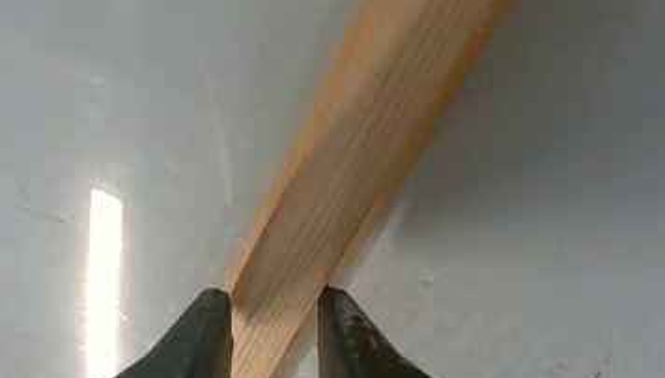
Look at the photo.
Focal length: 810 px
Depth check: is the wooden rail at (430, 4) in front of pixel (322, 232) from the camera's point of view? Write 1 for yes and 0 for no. 1
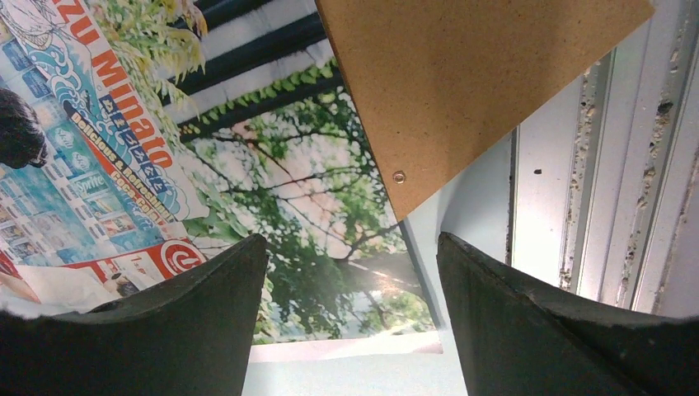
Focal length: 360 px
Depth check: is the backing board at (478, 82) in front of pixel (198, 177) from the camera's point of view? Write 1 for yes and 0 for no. 1
